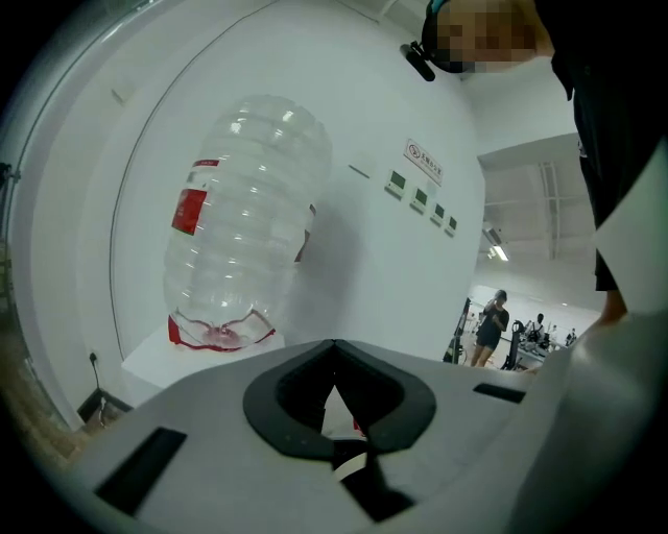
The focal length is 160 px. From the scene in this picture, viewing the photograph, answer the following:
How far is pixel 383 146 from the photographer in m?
0.49

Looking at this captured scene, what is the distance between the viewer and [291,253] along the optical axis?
0.23 m

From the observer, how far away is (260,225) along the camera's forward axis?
0.618 ft

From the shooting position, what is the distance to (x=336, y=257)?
0.48 metres

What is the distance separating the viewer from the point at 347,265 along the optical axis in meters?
0.50

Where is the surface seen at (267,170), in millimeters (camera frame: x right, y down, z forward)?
(-83, -120, 174)

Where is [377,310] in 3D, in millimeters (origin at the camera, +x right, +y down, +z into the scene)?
(163, 170, 557)

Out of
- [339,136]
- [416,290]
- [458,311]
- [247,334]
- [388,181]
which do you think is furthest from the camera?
[458,311]

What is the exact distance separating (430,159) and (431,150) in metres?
0.06

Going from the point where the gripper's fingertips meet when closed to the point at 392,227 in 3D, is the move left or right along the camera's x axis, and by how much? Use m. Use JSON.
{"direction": "right", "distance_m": 0.208}

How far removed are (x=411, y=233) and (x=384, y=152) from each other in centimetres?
32.5

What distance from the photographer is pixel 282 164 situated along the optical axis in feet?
0.60

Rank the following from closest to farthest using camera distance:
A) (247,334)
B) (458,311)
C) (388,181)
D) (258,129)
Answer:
1. (258,129)
2. (247,334)
3. (388,181)
4. (458,311)

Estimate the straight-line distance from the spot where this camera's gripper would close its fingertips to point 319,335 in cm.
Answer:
42.8

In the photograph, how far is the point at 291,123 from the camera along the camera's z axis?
17.4 cm

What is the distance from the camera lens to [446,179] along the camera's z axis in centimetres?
62.2

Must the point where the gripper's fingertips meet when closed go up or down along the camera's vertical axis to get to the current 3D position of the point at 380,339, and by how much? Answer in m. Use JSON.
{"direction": "down", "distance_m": 0.247}

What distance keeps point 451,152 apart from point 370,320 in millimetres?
972

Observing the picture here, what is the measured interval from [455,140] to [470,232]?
564 millimetres

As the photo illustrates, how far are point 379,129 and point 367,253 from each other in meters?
0.49

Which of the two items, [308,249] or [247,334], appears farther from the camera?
[308,249]

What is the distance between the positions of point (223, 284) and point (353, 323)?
442mm

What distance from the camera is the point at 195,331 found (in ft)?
0.69

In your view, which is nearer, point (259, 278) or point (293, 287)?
point (259, 278)

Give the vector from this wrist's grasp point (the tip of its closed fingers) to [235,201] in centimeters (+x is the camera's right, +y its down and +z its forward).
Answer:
(-12.7, -13.0, 5.6)

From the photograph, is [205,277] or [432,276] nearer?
[205,277]

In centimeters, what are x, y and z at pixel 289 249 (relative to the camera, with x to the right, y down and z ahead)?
(-6.4, -2.2, 22.6)
